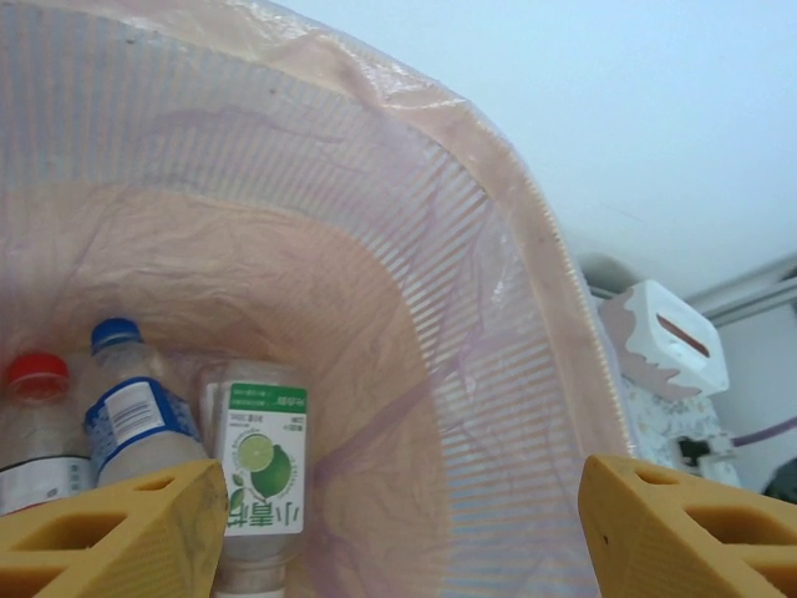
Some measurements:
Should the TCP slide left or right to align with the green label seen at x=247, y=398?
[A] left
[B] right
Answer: [A] left
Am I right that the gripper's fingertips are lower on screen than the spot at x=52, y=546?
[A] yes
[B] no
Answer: [B] no
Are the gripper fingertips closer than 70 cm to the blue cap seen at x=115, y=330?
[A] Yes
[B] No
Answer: [A] Yes
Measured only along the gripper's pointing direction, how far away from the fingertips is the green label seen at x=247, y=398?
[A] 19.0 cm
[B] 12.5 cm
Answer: [A] 19.0 cm
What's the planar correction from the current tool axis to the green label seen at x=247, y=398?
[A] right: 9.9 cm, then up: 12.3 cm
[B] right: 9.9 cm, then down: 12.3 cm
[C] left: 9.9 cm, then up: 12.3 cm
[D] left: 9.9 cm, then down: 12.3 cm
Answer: [D] left: 9.9 cm, then down: 12.3 cm
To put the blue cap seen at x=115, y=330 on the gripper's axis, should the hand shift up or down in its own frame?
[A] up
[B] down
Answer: [B] down
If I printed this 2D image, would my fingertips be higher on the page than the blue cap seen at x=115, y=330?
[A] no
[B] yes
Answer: [A] no
